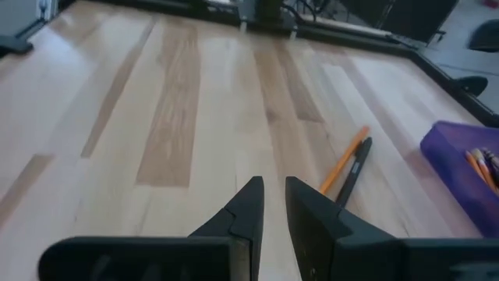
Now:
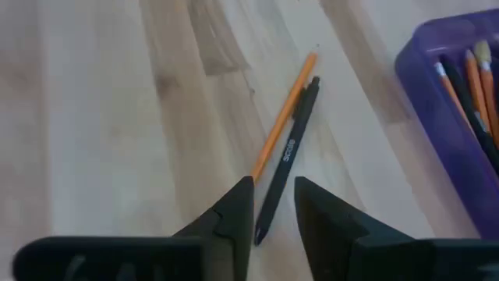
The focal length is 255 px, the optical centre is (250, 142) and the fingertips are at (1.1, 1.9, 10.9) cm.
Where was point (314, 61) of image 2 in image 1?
[367, 129]
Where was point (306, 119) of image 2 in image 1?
[365, 157]
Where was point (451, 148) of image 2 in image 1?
[468, 196]
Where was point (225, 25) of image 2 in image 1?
[310, 99]
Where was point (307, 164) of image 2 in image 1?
[366, 184]
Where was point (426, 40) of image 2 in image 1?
[441, 134]
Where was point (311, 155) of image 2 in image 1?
[370, 181]
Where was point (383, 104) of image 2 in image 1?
[415, 167]
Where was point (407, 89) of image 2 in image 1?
[430, 160]
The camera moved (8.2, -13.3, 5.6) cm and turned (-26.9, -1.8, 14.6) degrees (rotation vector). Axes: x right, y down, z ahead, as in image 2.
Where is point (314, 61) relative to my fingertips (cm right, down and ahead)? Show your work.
Match in image 1: (367, 129)
Lens distortion: small
Without the rotation = (367, 129) rotated by (26.9, 1.8, -14.6) degrees = (374, -44)
Parallax in y = -44 - 61 = -105 px
Pixels from centre = -44 - 142 = -186 px
Depth = (focal length × move down - pixels from centre × move ahead) / parallax = (255 × (-13.3) - (-186) × 5.6) / (-105) = (-3391.5 - (-1041.6)) / (-105) = -2349.9 / (-105) = 22.4 cm
Right of the camera = (x - centre x) × depth / focal length = (314 - 250) × 22.4 / 255 = 5.6 cm
Down from the camera = (y - centre y) × depth / focal length = (61 - 142) × 22.4 / 255 = -7.1 cm
Offset = (right, down, depth) - fingertips = (5.6, -7.1, 22.4) - (1.1, 1.9, 10.9) = (4.5, -9.0, 11.5) cm
Between the fingers? no
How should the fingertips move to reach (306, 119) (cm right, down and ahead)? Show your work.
Match in image 1: (365, 157)
Lens distortion: small
Without the rotation = (365, 157) rotated by (26.9, 1.8, -14.6) degrees = (373, -5)
Parallax in y = -5 - 119 = -124 px
Pixels from centre = -5 - 142 = -147 px
Depth = (focal length × move down - pixels from centre × move ahead) / parallax = (255 × (-13.3) - (-147) × 5.6) / (-124) = (-3391.5 - (-823.2)) / (-124) = -2568.3 / (-124) = 20.7 cm
Right of the camera = (x - centre x) × depth / focal length = (306 - 250) × 20.7 / 255 = 4.5 cm
Down from the camera = (y - centre y) × depth / focal length = (119 - 142) × 20.7 / 255 = -1.9 cm
Offset = (right, down, depth) - fingertips = (4.5, -1.9, 20.7) - (1.1, 1.9, 10.9) = (3.4, -3.8, 9.8) cm
Between the fingers? no
